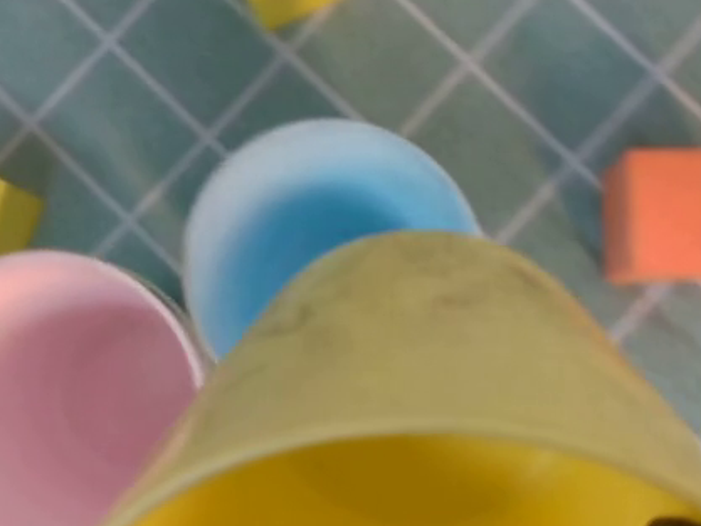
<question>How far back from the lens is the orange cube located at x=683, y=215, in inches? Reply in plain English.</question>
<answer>The orange cube located at x=683, y=215 sits about 12.4 in away.</answer>
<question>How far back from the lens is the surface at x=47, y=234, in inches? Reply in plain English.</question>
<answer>The surface at x=47, y=234 sits about 13.6 in away.</answer>
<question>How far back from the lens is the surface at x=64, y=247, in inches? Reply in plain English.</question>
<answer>The surface at x=64, y=247 sits about 13.6 in away.</answer>
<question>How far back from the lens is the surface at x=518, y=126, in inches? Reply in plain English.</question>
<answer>The surface at x=518, y=126 sits about 13.4 in away.</answer>
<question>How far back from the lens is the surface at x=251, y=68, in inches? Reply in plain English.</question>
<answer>The surface at x=251, y=68 sits about 13.7 in away.</answer>
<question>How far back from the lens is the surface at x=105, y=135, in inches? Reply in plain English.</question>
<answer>The surface at x=105, y=135 sits about 13.7 in away.</answer>
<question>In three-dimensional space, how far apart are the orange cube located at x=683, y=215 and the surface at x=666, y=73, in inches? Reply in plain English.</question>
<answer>2.1 in or so.</answer>
